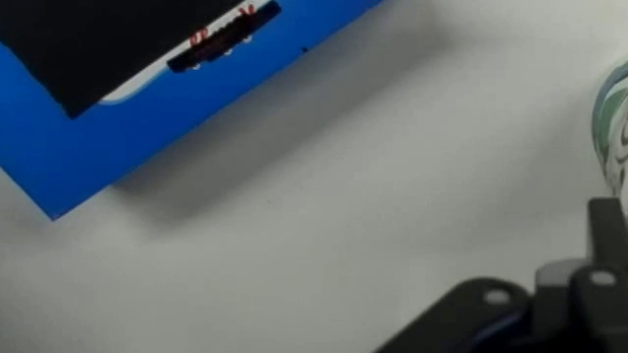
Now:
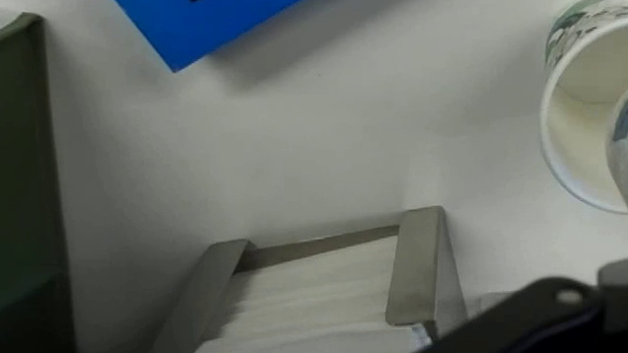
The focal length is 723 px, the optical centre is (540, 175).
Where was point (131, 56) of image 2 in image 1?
[8, 198]
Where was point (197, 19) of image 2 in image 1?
[83, 141]
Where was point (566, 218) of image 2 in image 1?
out of view
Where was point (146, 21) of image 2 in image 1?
[6, 150]
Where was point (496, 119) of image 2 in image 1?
[512, 240]
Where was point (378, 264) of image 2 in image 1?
out of view
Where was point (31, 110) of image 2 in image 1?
out of view
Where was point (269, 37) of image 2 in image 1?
[198, 157]
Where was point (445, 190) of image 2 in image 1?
hidden
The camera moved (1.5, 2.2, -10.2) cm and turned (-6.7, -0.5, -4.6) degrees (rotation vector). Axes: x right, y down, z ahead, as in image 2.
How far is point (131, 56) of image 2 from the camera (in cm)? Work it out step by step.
Match in image 1: (8, 198)
Lens distortion: small
With the camera's turn undone = (8, 198) rotated by (6.7, 0.5, 4.6) degrees = (17, 71)
Disparity in x = 17 - 131 = -114 px
Pixels from centre = 17 - 540 = -523 px
Depth = (focal length · move right - pixels from centre · move ahead) / disparity = (723 · 1.5 - (-523) · (-10.2)) / (-114) = (1084.5 - 5334.6) / (-114) = -4250.1 / (-114) = 37.3 cm
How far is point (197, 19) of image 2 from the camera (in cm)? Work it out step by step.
Match in image 1: (83, 141)
Lens distortion: small
With the camera's turn undone = (83, 141) rotated by (6.7, 0.5, 4.6) degrees = (92, 19)
Disparity in x = 92 - 197 = -105 px
Pixels from centre = 92 - 540 = -448 px
Depth = (focal length · move right - pixels from centre · move ahead) / disparity = (723 · 1.5 - (-448) · (-10.2)) / (-105) = (1084.5 - 4569.6) / (-105) = -3485.1 / (-105) = 33.2 cm
